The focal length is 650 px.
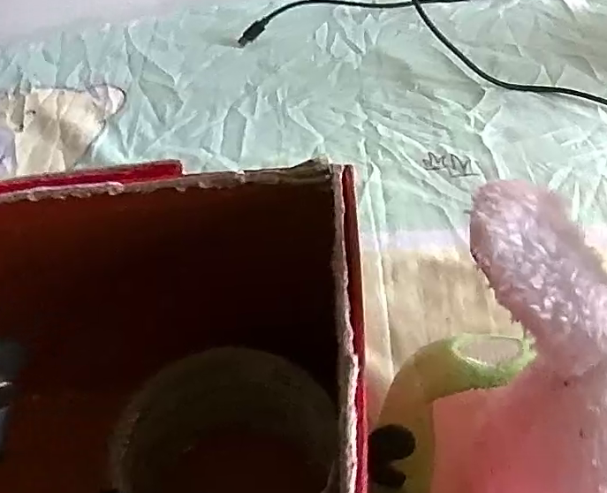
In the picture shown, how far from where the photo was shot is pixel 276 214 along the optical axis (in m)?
0.197

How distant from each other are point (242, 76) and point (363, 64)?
0.284ft

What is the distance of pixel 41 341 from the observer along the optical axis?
251mm

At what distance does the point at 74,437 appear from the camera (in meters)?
0.273

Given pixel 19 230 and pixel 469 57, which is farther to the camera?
pixel 469 57

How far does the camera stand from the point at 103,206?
195 millimetres

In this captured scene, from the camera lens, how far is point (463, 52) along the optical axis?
0.460 m

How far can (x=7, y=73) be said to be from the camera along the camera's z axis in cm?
51.6

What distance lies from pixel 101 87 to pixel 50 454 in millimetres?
304

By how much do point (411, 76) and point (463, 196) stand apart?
0.405 feet

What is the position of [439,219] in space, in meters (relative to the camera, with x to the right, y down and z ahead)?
(0.073, -0.015, 0.346)

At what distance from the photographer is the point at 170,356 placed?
0.837 feet

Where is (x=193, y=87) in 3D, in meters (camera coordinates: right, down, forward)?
(-0.075, -0.115, 0.459)

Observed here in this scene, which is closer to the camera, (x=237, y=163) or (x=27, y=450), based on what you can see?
(x=27, y=450)

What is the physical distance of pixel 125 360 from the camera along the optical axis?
261 millimetres

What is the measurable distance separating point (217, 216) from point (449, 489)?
4.12 inches

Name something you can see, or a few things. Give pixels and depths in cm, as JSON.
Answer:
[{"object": "brown cardboard tape roll", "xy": [222, 363], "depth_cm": 21.3}, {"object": "open red cardboard box", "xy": [71, 265], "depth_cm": 21.6}, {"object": "pink plush rabbit", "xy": [602, 442], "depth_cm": 12.4}]

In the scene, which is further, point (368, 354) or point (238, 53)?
point (238, 53)
